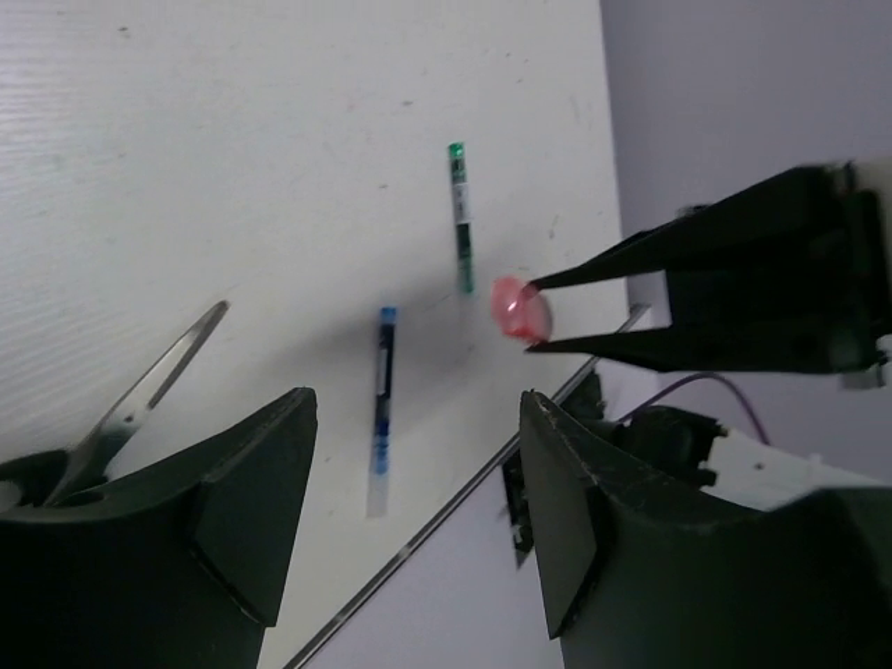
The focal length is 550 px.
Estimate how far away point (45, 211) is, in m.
0.216
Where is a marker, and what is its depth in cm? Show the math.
Location: (456, 149)
Edge pixels: (456, 142), (468, 292)
Size in pixels = √((468 - 456)² + (292 - 142)²) = 150 px
Physical size ≈ 11.2 cm
Depth = focal length · physical size / size in pixels = 550 · 11.2 / 150 = 41.1 cm
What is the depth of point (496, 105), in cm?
44.8
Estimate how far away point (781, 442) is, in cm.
72.3
